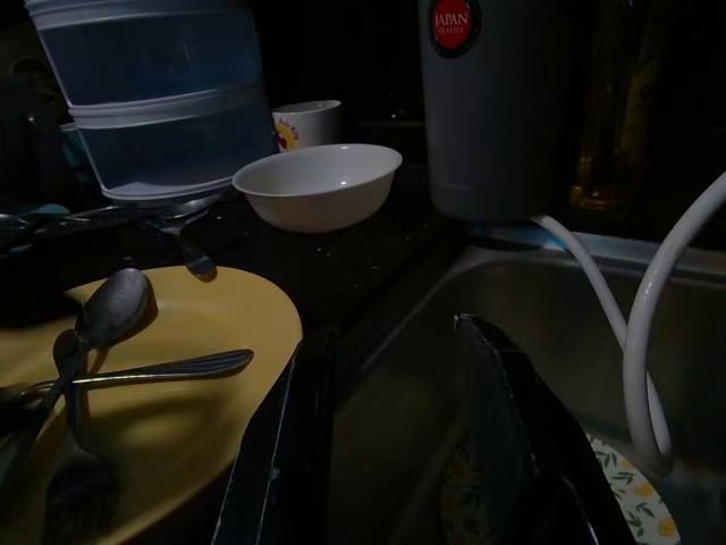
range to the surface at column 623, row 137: 356 millimetres.
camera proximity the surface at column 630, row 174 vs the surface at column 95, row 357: The surface at column 95, row 357.
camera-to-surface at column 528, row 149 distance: 361 millimetres.
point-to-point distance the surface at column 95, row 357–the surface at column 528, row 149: 337 millimetres.
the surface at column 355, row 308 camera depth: 294 millimetres.
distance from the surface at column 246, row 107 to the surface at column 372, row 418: 400 millimetres.
